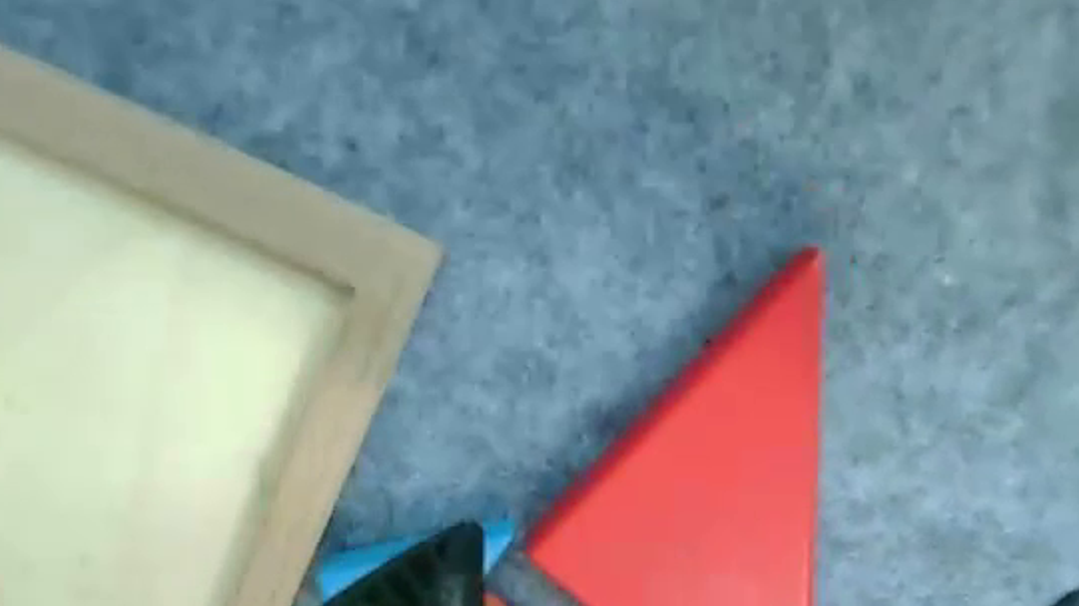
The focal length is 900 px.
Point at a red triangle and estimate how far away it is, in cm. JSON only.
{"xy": [681, 541], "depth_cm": 14.6}
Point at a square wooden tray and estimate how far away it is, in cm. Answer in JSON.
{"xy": [162, 323], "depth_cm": 14.4}
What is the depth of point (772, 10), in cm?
13.2
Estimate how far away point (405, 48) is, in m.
0.13
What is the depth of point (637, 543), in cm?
14.7
